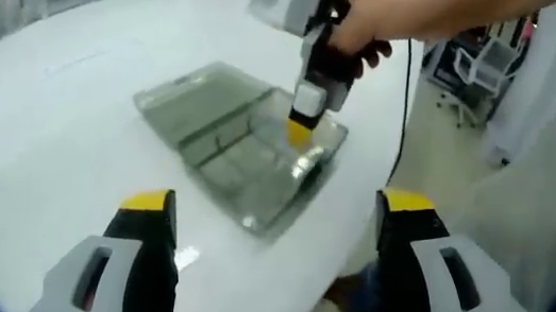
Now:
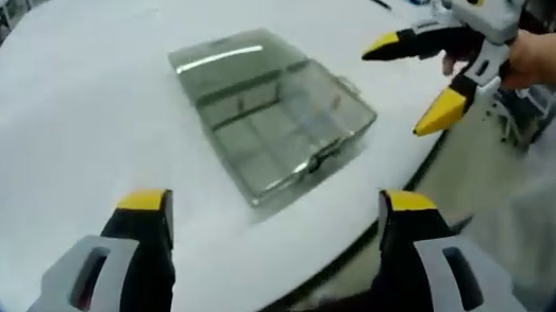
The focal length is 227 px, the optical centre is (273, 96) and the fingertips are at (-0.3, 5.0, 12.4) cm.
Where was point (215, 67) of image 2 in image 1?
[184, 106]
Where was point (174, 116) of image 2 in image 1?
[153, 158]
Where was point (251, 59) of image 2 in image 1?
[218, 95]
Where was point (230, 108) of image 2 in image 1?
[208, 145]
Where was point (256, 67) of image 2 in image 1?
[226, 102]
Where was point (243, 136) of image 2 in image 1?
[228, 170]
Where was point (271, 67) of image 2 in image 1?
[240, 100]
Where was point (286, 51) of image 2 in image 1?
[249, 82]
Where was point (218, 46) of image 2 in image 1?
[181, 84]
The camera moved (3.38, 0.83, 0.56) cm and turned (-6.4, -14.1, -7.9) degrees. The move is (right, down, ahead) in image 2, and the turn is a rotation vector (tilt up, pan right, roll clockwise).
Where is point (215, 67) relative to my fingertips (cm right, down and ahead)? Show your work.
Match in image 1: (184, 106)
Lens distortion: too large to triangulate
Depth ≈ 30.6 cm
Right of the camera ≈ -8.1 cm
Down from the camera ≈ -4.1 cm
Offset = (right, down, depth) - fingertips = (-8.1, -4.1, 30.6) - (-0.3, 5.0, 12.4) = (-7.8, -9.1, 18.2) cm
Is that point where the fingertips would close? no
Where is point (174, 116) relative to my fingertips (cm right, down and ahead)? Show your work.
Match in image 1: (153, 158)
Lens distortion: too large to triangulate
Depth ≈ 25.9 cm
Right of the camera ≈ -12.1 cm
Down from the camera ≈ 2.4 cm
Offset = (right, down, depth) - fingertips = (-12.1, 2.4, 25.9) - (-0.3, 5.0, 12.4) = (-11.8, -2.6, 13.5) cm
Is that point where the fingertips would close? no
